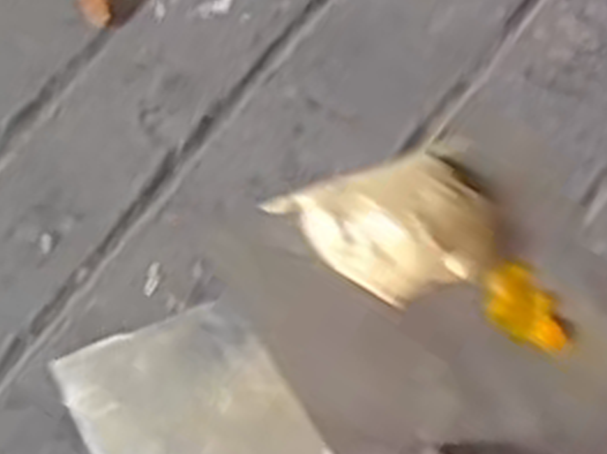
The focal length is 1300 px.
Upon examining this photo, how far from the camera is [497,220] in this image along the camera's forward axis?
273 millimetres

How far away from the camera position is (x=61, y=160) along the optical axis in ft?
3.020

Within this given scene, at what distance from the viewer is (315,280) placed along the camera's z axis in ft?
0.934

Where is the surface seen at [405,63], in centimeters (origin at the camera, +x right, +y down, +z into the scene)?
(7.0, -11.2, 89.9)

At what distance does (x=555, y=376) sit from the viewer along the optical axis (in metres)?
0.287

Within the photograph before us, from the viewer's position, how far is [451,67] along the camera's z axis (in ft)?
2.928

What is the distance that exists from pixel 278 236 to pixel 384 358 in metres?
0.037

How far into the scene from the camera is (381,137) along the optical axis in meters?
0.872

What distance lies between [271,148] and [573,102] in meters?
0.205

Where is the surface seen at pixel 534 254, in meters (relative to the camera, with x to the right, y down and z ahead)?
(0.050, 0.006, 0.277)

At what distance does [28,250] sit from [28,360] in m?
0.082

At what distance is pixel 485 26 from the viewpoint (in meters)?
0.900

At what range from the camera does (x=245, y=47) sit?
3.065ft

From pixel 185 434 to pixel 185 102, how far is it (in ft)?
1.966

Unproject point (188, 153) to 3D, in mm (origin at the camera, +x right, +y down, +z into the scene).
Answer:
(-79, -50, 902)

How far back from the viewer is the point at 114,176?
904 millimetres
